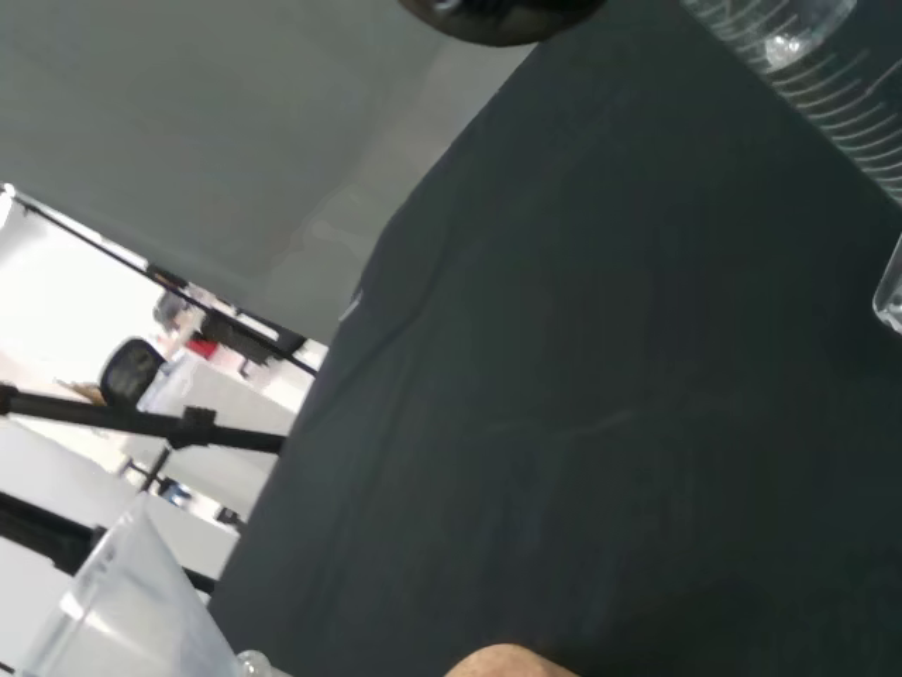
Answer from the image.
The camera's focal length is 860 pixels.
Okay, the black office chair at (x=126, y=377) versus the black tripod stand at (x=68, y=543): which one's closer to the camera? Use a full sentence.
From the camera's viewpoint, the closer of the black office chair at (x=126, y=377) and the black tripod stand at (x=68, y=543) is the black tripod stand.
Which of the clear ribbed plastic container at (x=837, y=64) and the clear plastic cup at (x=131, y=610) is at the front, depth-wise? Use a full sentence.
Between the clear ribbed plastic container at (x=837, y=64) and the clear plastic cup at (x=131, y=610), the lens is nearest to the clear ribbed plastic container.
